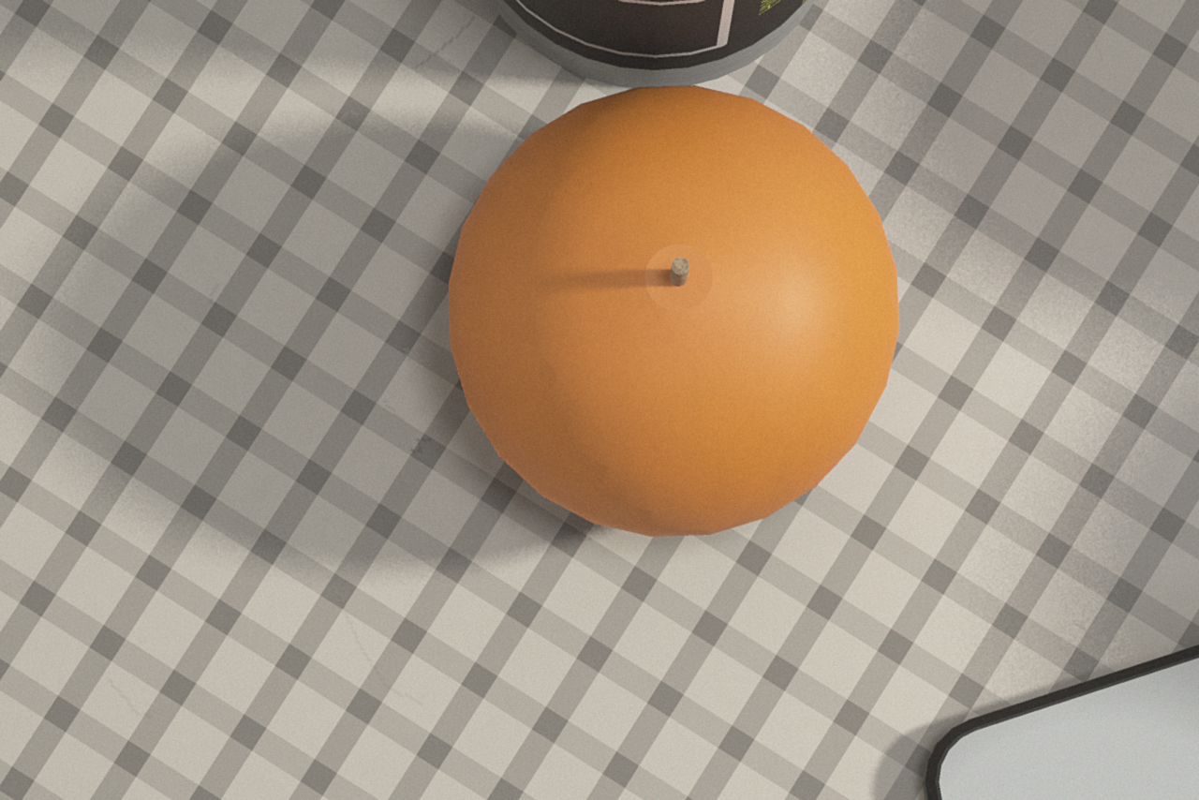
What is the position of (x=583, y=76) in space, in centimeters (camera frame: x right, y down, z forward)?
(-0.3, -5.0, 69.1)

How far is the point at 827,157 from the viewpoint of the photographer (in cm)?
64.5

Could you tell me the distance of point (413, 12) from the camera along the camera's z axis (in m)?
0.693

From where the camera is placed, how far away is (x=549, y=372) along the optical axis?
63.0 cm

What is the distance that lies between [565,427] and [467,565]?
0.182ft

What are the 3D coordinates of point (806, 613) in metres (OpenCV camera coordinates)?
(0.032, 0.033, 0.681)

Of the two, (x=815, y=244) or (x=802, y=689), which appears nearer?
(x=815, y=244)

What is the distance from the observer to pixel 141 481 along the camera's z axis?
2.239 ft

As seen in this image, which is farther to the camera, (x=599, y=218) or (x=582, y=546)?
(x=582, y=546)

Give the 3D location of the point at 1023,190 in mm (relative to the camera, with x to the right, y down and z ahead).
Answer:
(66, -33, 690)

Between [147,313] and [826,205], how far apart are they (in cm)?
11.5

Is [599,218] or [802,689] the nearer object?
[599,218]

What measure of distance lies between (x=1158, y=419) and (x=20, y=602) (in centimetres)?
17.7

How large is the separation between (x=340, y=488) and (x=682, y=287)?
0.083 m

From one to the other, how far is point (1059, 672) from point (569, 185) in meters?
0.114

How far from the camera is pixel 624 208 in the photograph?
0.628 meters

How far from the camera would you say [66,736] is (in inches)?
26.66

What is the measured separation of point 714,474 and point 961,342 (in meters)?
0.069

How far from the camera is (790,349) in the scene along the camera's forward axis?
628 millimetres

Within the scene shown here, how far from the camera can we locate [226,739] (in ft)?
2.222

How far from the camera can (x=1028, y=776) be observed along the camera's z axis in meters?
0.669
